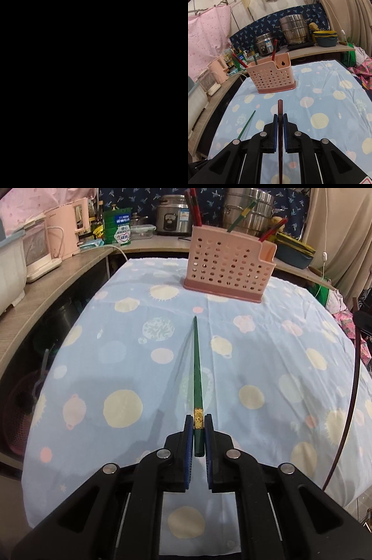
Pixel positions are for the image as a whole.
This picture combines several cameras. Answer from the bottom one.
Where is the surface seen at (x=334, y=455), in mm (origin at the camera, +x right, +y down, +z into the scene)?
(204, 115, 157)

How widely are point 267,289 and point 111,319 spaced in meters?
0.41

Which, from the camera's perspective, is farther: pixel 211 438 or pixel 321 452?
pixel 321 452

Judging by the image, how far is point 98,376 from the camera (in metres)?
0.21

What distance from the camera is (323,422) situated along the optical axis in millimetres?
189

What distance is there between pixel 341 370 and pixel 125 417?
392 millimetres

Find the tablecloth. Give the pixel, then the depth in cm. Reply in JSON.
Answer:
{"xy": [130, 348], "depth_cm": 23.9}

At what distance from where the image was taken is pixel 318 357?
0.27m

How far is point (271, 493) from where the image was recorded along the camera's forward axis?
5.7 centimetres

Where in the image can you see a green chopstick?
(197, 371)

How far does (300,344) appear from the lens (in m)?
0.28

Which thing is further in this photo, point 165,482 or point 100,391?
point 100,391

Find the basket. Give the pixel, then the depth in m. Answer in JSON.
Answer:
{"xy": [228, 267], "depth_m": 0.303}

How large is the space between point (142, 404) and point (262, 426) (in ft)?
0.46

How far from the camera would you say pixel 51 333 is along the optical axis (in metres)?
0.47

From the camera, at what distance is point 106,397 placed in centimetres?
19.2

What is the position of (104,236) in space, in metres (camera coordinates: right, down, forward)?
(-0.363, -0.587, 0.526)

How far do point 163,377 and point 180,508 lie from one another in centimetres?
15.0

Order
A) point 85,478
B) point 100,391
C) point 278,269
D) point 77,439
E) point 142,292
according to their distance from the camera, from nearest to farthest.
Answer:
point 85,478 < point 77,439 < point 100,391 < point 142,292 < point 278,269

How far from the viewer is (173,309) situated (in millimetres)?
300
